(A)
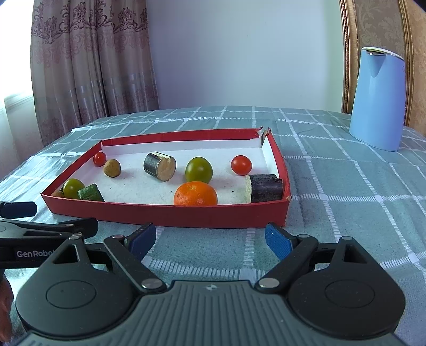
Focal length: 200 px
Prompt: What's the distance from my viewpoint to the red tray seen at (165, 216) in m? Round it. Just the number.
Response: 0.19

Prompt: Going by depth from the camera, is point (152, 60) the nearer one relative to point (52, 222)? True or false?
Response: False

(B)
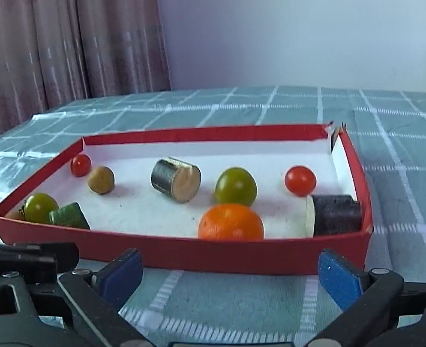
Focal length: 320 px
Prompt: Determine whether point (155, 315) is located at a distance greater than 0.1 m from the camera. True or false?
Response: True

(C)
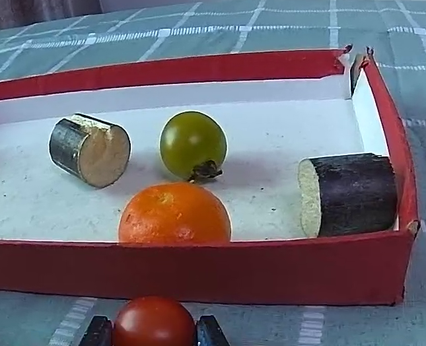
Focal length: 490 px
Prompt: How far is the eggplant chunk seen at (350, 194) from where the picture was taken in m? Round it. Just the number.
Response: 0.19

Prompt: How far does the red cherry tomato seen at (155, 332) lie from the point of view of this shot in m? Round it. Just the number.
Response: 0.13

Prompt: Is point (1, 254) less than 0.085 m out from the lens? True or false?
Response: False

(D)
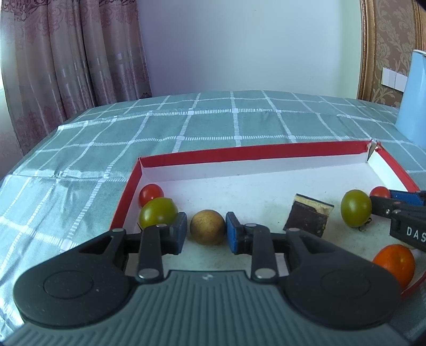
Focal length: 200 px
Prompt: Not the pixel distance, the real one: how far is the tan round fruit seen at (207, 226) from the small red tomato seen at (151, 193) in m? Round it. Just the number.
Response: 0.07

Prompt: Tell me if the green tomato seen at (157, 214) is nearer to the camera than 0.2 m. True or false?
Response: True

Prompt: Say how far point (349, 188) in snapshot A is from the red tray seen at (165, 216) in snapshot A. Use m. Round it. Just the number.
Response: 0.24

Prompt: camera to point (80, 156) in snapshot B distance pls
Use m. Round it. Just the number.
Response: 0.38

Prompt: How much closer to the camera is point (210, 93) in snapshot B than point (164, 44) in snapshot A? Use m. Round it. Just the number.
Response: 0.45

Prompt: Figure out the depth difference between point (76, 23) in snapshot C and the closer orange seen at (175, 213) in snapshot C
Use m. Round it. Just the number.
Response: 0.49

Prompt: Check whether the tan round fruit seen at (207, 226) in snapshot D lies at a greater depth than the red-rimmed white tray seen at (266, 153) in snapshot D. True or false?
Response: False

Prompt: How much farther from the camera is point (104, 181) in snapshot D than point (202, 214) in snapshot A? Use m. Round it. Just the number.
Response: 0.06

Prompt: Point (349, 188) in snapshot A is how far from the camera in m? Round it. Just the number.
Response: 0.23

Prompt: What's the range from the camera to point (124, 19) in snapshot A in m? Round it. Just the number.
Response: 0.92

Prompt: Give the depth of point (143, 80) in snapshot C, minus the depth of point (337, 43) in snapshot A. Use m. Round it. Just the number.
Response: -0.36

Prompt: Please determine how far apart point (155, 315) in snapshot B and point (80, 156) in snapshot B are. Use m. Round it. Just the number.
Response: 0.25

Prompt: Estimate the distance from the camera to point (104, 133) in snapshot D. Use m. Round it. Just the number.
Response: 0.37

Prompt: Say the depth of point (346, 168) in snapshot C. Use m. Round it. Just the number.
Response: 0.20

